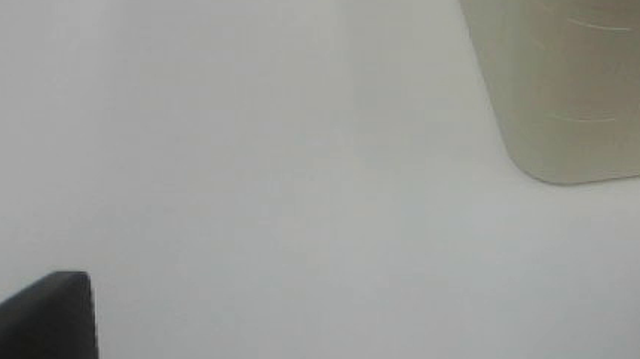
<question>Where does the beige bin at (630, 54) sit laterally compared with the fingertips?
a) right 11.6 cm
b) left 11.6 cm</question>
<answer>a) right 11.6 cm</answer>
<question>Ignoring left-right and up-down, how far ahead of the fingers along the gripper's axis is the beige bin at (630, 54)?
a) 42.5 cm
b) 21.5 cm</question>
<answer>b) 21.5 cm</answer>
